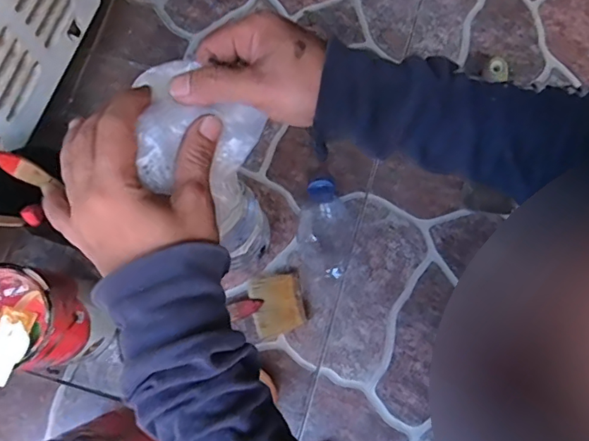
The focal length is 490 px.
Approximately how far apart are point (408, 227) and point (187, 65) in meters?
0.361

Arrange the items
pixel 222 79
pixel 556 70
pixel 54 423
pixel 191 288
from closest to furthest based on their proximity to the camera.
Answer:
pixel 191 288, pixel 222 79, pixel 54 423, pixel 556 70

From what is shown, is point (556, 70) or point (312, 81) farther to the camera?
point (556, 70)

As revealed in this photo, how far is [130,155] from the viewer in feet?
0.899

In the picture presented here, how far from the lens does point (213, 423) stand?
9.37 inches

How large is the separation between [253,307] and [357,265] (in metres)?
0.133

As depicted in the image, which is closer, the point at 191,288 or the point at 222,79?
the point at 191,288

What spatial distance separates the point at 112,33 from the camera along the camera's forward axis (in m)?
0.687

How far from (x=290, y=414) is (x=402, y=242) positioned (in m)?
0.240

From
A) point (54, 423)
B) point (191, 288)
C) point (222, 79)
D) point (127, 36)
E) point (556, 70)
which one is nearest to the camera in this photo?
point (191, 288)

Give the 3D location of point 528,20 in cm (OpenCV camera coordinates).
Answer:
(31.4, -26.6, 63.7)

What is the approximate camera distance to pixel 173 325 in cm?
25.3

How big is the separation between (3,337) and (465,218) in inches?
19.66

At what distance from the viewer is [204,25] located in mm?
674

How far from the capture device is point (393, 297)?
57.4 centimetres

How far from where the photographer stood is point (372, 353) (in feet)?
1.839

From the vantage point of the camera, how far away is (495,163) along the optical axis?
1.030ft

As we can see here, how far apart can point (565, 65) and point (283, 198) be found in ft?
1.346

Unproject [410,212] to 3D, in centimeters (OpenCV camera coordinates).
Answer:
(14.4, -1.0, 59.3)

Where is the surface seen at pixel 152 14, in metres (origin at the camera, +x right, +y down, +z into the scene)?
(-0.189, -0.278, 0.679)

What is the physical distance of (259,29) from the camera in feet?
0.971

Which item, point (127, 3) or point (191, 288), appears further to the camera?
point (127, 3)

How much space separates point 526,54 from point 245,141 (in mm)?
494
